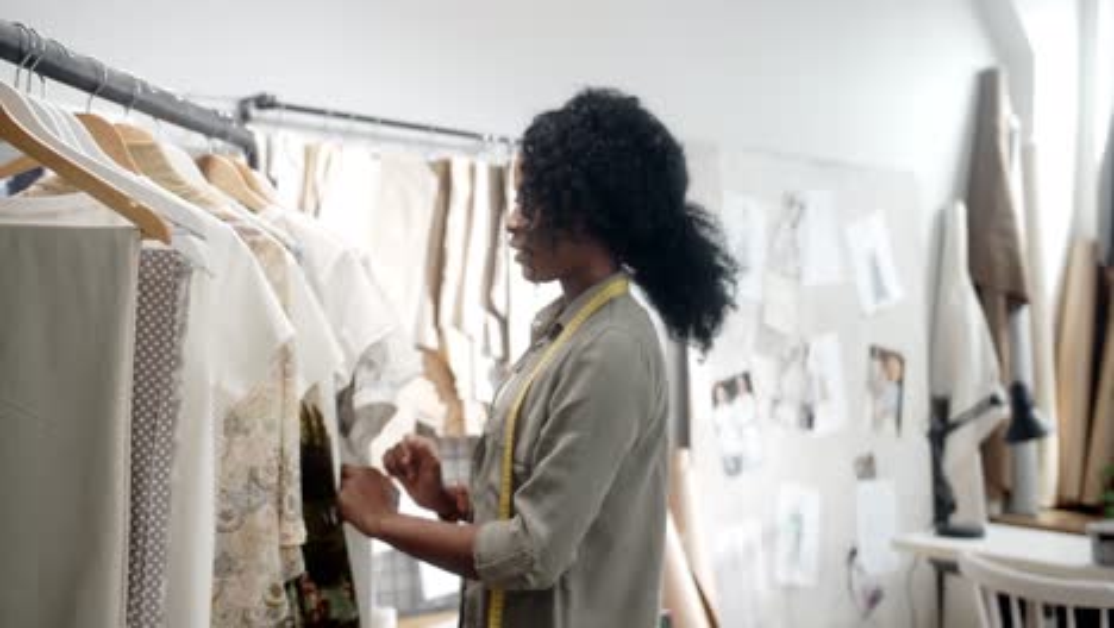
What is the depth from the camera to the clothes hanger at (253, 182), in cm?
140.0
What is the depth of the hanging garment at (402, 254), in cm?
197.8
